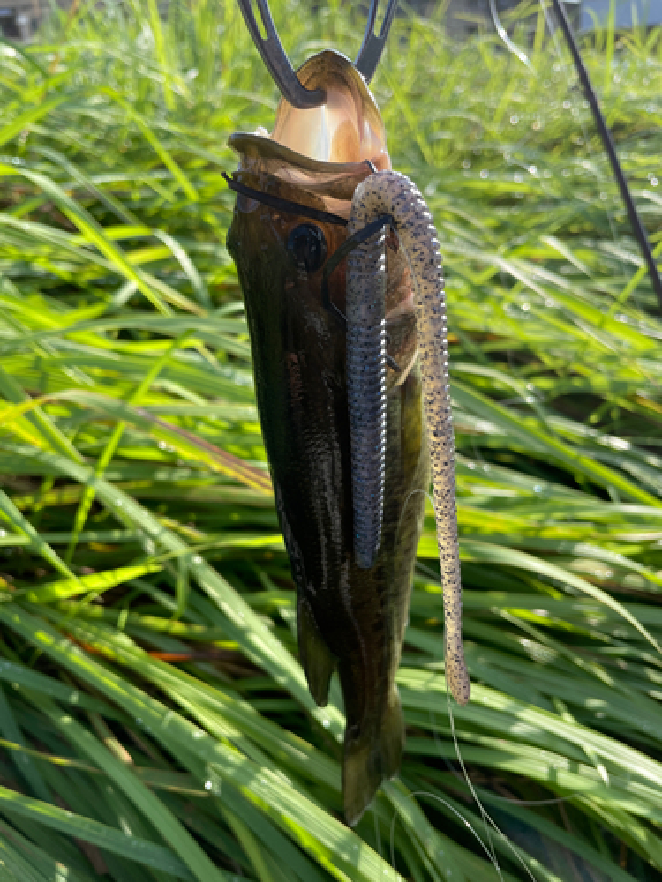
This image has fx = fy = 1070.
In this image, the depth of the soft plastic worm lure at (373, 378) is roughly 236 mm.
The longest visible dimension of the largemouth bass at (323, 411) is 182 mm.
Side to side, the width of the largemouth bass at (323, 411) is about 45 mm.
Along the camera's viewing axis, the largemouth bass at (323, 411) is 257 mm out.
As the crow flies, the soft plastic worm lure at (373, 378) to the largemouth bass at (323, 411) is 24 mm.
